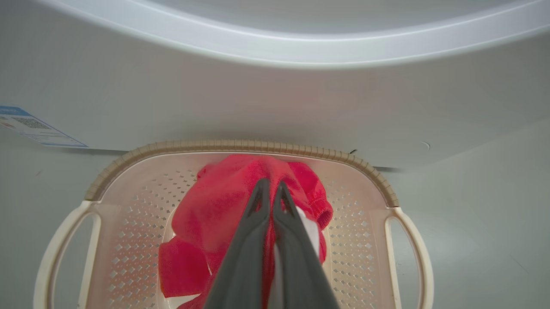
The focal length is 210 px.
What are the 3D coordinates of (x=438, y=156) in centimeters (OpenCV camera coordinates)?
(21.2, -1.3, 26.8)

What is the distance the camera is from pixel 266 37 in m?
0.124

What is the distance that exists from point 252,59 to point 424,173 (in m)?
0.443

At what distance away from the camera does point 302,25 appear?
0.121 metres

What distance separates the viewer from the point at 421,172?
42.4 cm

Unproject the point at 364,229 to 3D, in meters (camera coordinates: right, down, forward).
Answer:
(0.083, 0.060, 0.196)

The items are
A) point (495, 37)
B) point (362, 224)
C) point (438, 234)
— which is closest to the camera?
point (495, 37)

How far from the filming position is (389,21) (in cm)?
11.6

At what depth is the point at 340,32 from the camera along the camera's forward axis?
0.402ft

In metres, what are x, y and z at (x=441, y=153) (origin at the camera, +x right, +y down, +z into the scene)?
(0.208, -0.015, 0.259)

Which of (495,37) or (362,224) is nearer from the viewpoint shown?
(495,37)

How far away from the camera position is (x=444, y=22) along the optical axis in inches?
4.38

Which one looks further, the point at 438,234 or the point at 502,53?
the point at 438,234

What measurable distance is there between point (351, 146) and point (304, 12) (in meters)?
0.169

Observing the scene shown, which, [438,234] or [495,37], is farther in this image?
[438,234]

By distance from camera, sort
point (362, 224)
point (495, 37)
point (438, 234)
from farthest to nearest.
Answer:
point (438, 234) → point (362, 224) → point (495, 37)

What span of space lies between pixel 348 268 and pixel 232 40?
0.220m

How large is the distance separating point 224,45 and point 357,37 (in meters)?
0.080

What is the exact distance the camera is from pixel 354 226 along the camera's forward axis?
0.670ft

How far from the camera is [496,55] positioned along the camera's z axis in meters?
0.110

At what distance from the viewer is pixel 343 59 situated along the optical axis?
127mm

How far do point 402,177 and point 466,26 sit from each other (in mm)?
347
